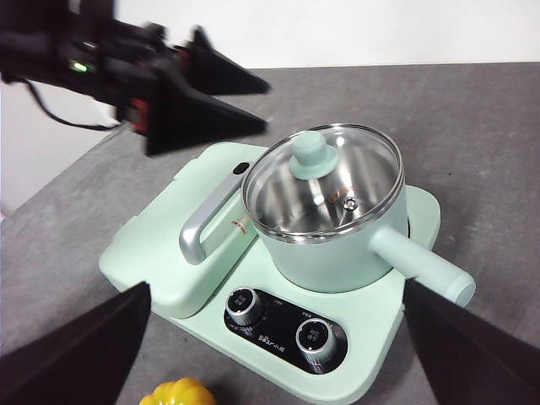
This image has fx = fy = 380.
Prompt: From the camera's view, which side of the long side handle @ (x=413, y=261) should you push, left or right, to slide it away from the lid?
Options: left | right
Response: left

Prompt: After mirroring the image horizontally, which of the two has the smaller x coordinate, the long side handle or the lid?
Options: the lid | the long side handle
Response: the long side handle

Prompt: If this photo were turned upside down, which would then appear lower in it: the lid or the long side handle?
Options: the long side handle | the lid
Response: the lid

